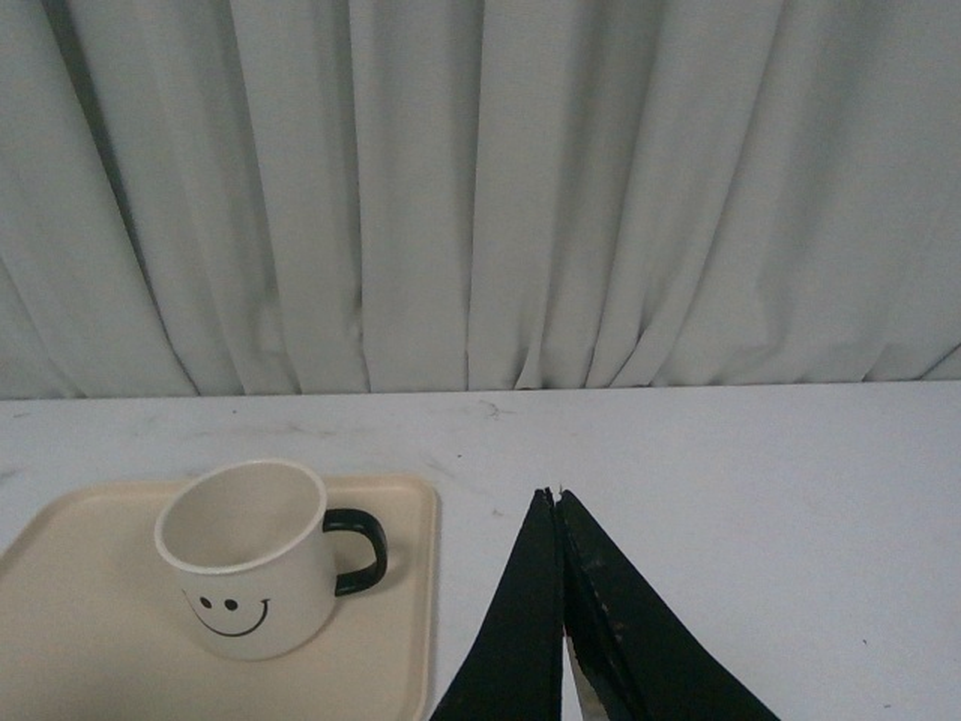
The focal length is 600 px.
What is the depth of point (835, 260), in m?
0.524
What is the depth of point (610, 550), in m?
0.082
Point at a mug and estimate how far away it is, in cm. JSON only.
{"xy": [245, 544], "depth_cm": 41.8}
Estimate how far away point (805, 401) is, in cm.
60.0
